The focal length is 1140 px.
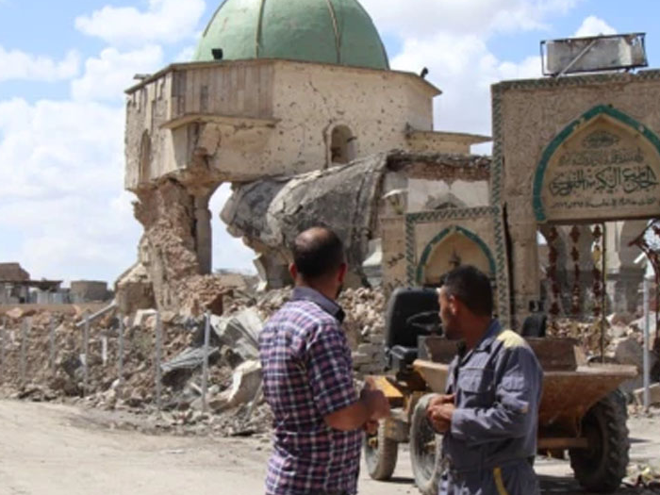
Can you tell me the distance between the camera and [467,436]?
3874mm

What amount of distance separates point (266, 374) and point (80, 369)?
67.3 ft

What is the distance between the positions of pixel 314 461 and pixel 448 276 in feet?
3.18

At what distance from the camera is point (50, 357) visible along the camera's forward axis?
973 inches

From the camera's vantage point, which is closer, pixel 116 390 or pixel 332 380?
pixel 332 380

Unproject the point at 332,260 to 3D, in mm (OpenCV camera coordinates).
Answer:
(8, 44, 3747)

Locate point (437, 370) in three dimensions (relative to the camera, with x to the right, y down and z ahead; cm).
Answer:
(81, 92, 846)

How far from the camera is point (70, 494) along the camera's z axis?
361 inches

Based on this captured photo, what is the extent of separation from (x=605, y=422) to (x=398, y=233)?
1295 cm

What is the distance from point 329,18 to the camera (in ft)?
113

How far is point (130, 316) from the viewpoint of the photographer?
3308 cm

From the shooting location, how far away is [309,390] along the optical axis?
11.8 ft

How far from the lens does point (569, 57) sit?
19.3m

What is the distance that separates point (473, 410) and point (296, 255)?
821 millimetres

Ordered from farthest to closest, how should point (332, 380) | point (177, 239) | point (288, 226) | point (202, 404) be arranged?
point (177, 239) → point (288, 226) → point (202, 404) → point (332, 380)

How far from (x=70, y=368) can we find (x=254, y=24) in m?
14.2

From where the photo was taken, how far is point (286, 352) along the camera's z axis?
3.63m

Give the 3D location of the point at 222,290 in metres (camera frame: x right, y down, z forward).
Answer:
(-2.80, 1.13, 29.44)

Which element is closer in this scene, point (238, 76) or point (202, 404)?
point (202, 404)

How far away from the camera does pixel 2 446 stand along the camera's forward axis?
1310 centimetres

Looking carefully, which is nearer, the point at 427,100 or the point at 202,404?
the point at 202,404

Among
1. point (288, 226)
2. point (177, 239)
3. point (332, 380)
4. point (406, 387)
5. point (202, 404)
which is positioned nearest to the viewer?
point (332, 380)

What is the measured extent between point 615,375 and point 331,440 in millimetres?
5563
